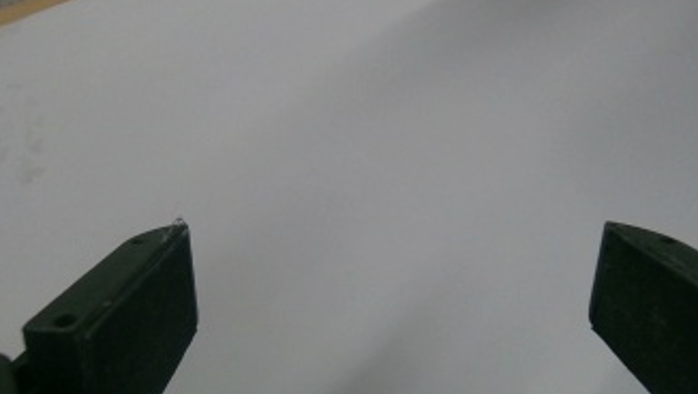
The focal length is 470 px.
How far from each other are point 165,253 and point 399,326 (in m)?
0.10

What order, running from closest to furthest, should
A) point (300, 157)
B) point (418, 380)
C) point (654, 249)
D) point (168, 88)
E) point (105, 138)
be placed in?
point (654, 249), point (418, 380), point (300, 157), point (105, 138), point (168, 88)

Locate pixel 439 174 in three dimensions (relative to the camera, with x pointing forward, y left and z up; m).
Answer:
(0.215, -0.042, 0.010)

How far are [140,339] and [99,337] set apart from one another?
0.45 inches

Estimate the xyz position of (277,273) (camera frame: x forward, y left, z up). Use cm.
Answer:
(18.5, 2.9, -3.1)

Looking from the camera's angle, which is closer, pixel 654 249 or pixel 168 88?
pixel 654 249

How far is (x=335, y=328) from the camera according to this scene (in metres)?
0.17

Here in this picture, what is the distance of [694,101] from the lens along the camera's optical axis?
9.30 inches

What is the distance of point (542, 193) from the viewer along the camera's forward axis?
0.20 meters

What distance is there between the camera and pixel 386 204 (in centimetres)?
20.5

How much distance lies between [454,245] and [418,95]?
100mm

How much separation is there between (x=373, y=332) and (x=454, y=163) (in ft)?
0.30

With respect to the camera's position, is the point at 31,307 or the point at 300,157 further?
the point at 300,157

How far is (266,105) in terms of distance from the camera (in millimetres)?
258

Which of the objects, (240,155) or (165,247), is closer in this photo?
(165,247)

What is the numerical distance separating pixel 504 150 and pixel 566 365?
0.10 meters

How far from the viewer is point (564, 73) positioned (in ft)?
0.85

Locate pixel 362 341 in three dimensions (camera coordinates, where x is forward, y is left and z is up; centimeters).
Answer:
(16.3, -0.5, -5.1)

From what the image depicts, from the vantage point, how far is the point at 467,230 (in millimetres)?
192

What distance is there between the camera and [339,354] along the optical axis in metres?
0.16

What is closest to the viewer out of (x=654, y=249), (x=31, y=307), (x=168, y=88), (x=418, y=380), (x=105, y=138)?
(x=654, y=249)

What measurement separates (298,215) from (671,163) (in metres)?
0.17

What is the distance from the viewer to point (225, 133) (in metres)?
0.24
